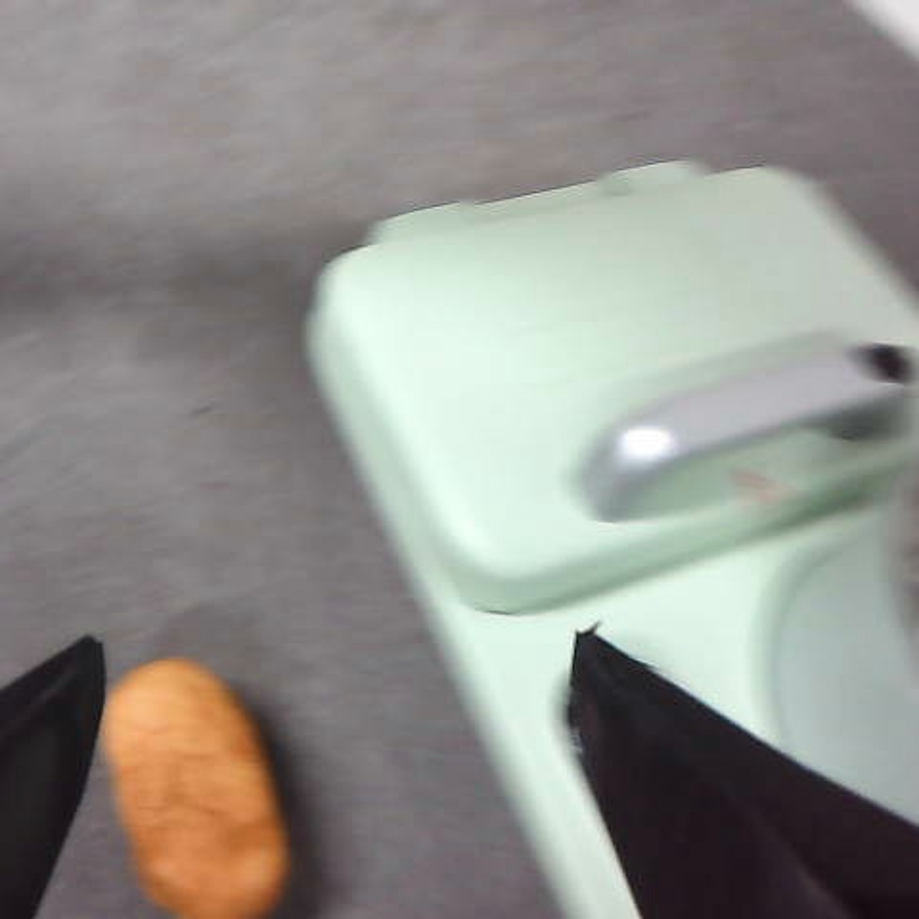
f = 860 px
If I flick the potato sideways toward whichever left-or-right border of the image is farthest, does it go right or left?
right
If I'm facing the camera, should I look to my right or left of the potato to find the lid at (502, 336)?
left
